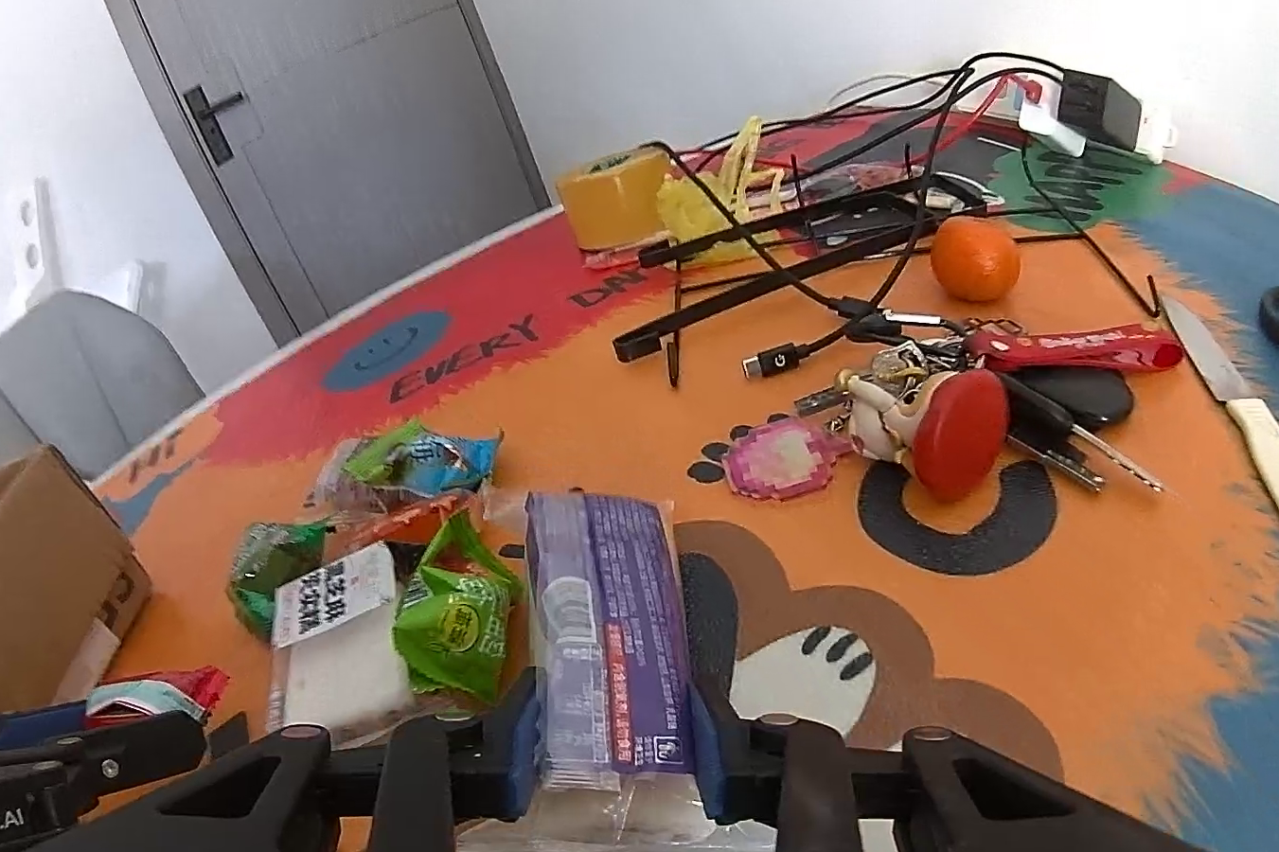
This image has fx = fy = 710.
Would the green packet at pixel (455, 603) go between two walls 6 cm apart? -> Yes
would the purple-wrapped packet at pixel (613, 659) be more than 1.7 cm across -> Yes
What distance separates the purple-wrapped packet at pixel (613, 659) from the camera (cm)? -> 13.7 cm
